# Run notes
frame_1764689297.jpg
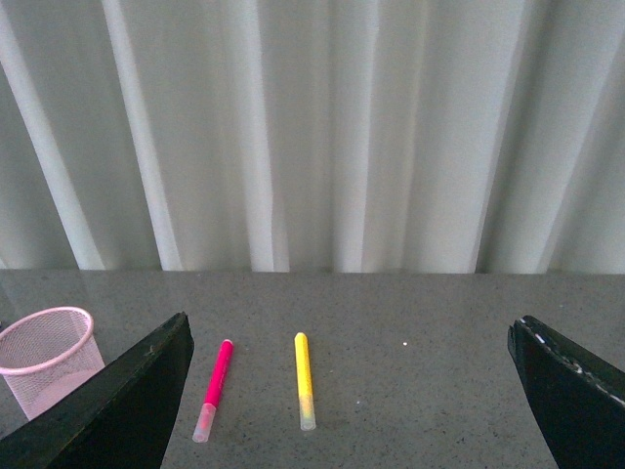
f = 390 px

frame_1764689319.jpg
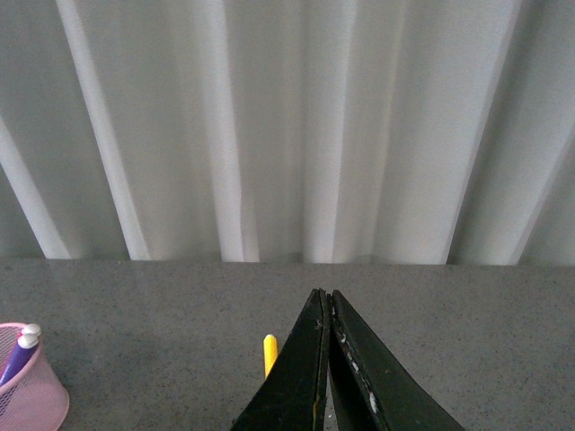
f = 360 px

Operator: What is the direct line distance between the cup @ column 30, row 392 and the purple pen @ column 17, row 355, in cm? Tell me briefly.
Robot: 3.9cm
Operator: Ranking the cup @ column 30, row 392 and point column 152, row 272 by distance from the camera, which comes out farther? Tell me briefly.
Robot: Looks like point column 152, row 272.
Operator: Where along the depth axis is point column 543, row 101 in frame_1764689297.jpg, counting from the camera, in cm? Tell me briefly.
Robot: Estimated at 52.6cm.
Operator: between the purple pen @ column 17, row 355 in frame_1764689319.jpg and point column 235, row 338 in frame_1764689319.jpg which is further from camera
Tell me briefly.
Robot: The farther one is point column 235, row 338 in frame_1764689319.jpg.
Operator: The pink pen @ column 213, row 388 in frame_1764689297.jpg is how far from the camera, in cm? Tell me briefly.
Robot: It's roughly 42.9cm from the lens.
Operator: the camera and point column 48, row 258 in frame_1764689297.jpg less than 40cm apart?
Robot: no
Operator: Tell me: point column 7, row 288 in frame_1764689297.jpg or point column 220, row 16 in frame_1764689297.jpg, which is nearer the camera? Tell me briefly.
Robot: Looks like point column 220, row 16 in frame_1764689297.jpg.
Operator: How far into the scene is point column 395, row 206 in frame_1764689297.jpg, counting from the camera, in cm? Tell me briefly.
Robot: Around 62.7cm.
